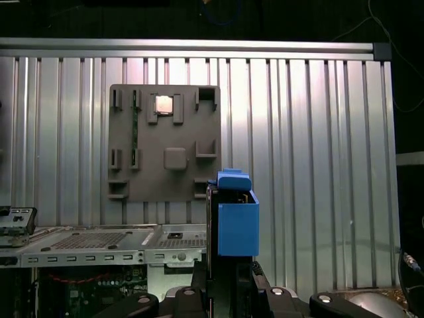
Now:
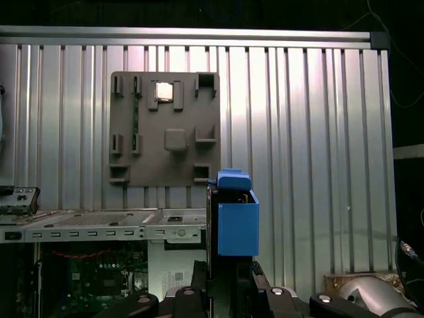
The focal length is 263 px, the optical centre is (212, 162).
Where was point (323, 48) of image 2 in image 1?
[325, 60]
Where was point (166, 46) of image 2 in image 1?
[166, 57]
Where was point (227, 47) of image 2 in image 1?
[228, 59]
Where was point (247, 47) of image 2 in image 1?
[248, 58]
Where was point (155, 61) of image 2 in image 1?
[154, 73]
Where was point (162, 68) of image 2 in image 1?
[162, 81]
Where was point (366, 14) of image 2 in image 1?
[366, 19]
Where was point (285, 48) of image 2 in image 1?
[287, 59]
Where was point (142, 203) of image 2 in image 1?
[142, 218]
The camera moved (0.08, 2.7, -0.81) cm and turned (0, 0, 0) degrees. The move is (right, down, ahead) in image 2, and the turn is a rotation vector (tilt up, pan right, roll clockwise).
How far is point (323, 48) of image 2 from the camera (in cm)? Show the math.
Match in image 1: (325, 60)
Lens distortion: small
Corrected for the turn = (325, 60) rotated by (0, 0, 0) degrees = (325, 60)
Shift in y = 60 − 48 = 12 px
Pixels from centre = 60 − 162 = -102 px
Depth = (focal length × move down − pixels from centre × move ahead) / shift = (263 × 2.7 − (-102) × (-0.81)) / 12 = (710.1 − 82.62) / 12 = 627.48 / 12 = 52.3 cm
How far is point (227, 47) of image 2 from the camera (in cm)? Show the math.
Match in image 1: (228, 59)
Lens distortion: small
Corrected for the turn = (228, 59) rotated by (0, 0, 0) degrees = (228, 59)
Shift in y = 59 − 47 = 12 px
Pixels from centre = 59 − 162 = -103 px
Depth = (focal length × move down − pixels from centre × move ahead) / shift = (263 × 2.7 − (-103) × (-0.81)) / 12 = (710.1 − 83.43) / 12 = 626.67 / 12 = 52.2 cm
